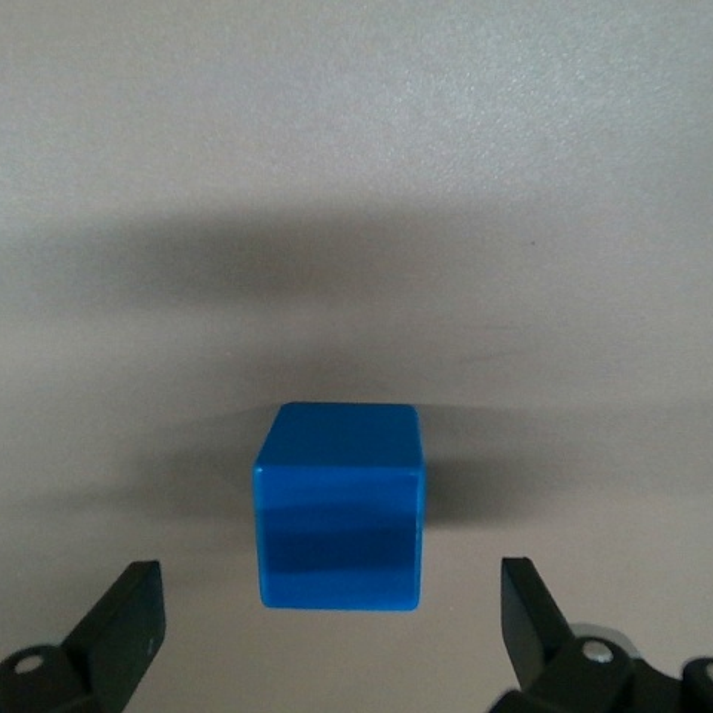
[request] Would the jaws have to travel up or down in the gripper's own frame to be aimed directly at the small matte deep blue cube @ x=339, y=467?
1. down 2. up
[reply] 2
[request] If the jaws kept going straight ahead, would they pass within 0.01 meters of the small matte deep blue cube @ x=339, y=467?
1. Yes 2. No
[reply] 2
